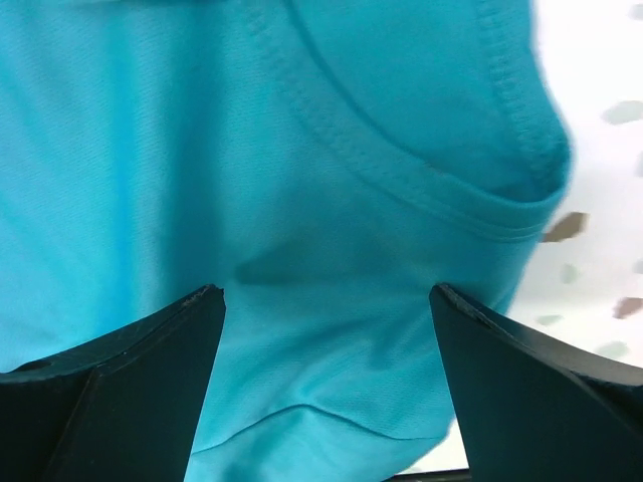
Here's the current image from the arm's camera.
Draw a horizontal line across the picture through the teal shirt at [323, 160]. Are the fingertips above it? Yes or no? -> No.
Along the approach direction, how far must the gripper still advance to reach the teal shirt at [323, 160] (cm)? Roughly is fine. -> 2cm.
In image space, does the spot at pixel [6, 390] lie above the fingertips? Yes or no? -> No.
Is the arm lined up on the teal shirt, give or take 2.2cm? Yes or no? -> No.
